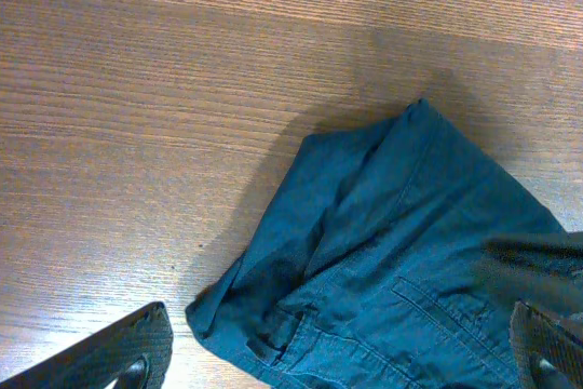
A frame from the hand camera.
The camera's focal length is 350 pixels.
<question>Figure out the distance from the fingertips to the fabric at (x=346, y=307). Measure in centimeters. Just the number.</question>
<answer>18.1</answer>
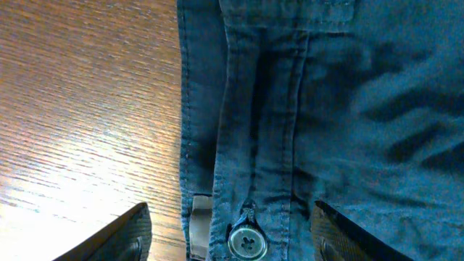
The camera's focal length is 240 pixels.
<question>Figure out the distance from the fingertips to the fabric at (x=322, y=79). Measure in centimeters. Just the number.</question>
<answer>6.6</answer>
